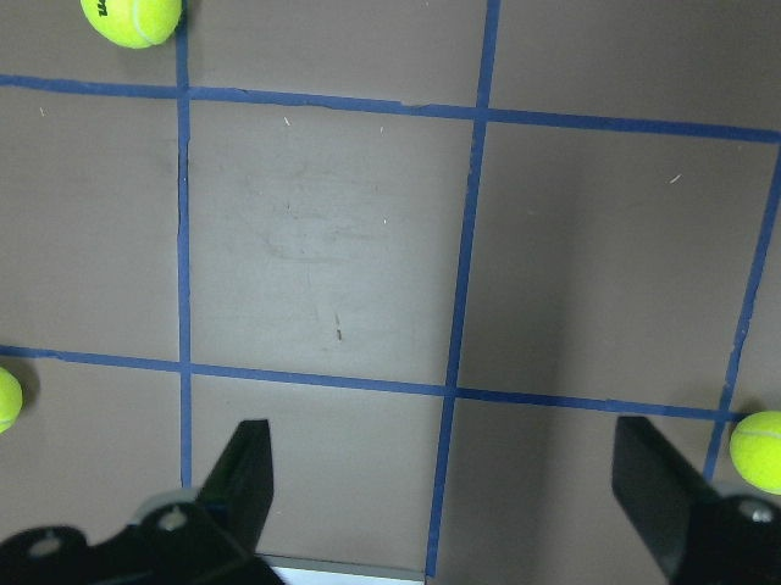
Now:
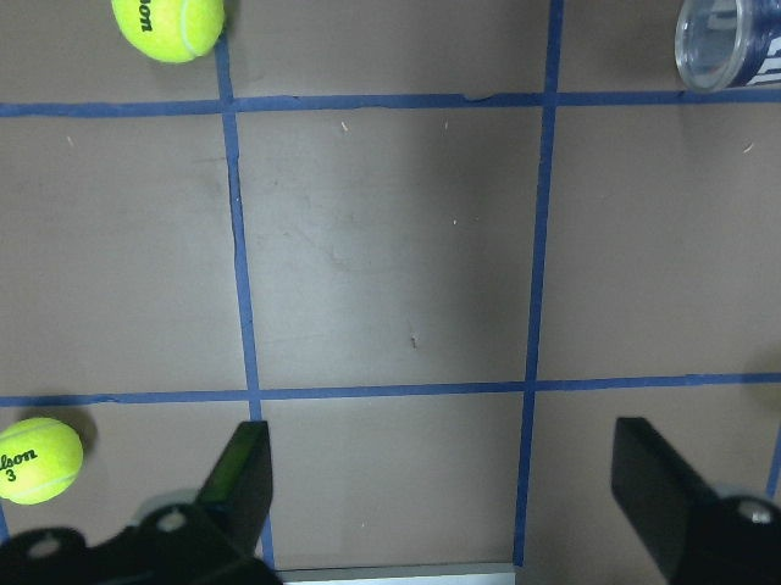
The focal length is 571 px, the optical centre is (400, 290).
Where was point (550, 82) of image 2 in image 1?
[482, 97]
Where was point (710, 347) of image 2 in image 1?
[633, 374]
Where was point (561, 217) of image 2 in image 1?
[488, 228]
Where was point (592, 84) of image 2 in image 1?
[523, 103]
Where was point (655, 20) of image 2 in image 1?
[587, 48]
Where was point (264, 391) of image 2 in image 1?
[195, 365]
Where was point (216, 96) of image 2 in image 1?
[174, 83]
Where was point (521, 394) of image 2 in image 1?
[441, 399]
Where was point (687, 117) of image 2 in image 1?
[615, 143]
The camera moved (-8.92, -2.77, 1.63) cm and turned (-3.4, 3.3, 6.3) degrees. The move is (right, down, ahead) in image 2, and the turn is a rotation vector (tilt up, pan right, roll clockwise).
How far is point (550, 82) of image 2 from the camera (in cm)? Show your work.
Match in image 1: (482, 97)
Lens distortion: small
Corrected for the turn = (482, 97) rotated by (3.4, -3.3, -6.3) degrees = (426, 53)
Disparity in x = 426 - 550 = -124 px
Pixels from centre = 426 - 400 = 26 px
Depth = (focal length × move right - pixels from centre × move ahead) / disparity = (571 × (-8.92) - 26 × 1.63) / (-124) = (-5093.32 - 42.38) / (-124) = -5135.7 / (-124) = 41.4 cm
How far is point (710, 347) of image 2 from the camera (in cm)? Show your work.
Match in image 1: (633, 374)
Lens distortion: small
Corrected for the turn = (633, 374) rotated by (3.4, -3.3, -6.3) degrees = (600, 315)
Disparity in x = 600 - 710 = -110 px
Pixels from centre = 600 - 400 = 200 px
Depth = (focal length × move right - pixels from centre × move ahead) / disparity = (571 × (-8.92) - 200 × 1.63) / (-110) = (-5093.32 - 326) / (-110) = -5419.32 / (-110) = 49.3 cm
